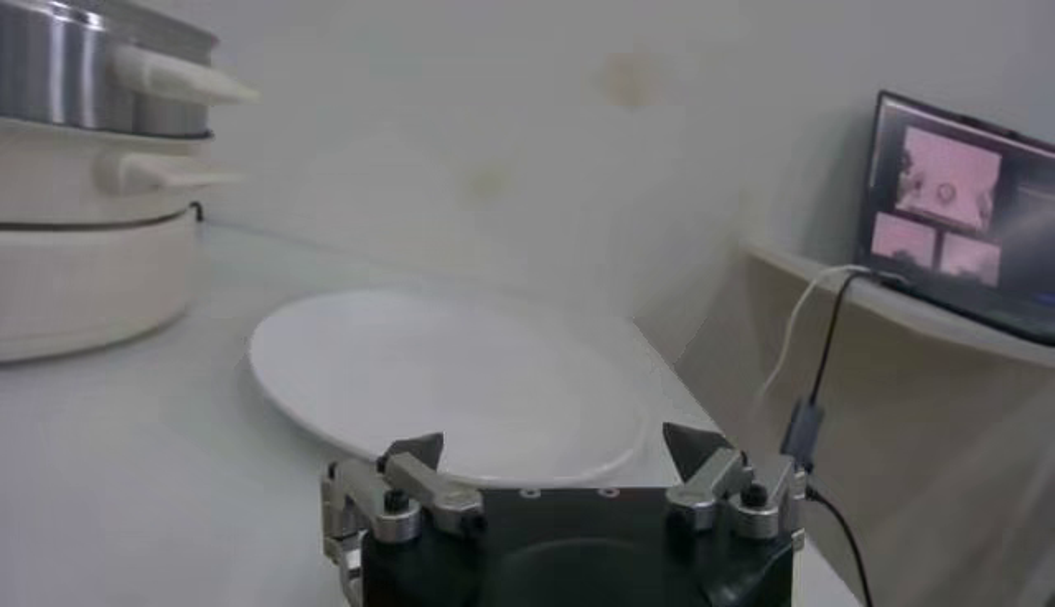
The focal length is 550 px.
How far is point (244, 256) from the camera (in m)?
0.646
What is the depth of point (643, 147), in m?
0.760
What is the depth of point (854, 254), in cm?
71.8
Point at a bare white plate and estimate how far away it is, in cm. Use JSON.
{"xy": [386, 365], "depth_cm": 46.4}
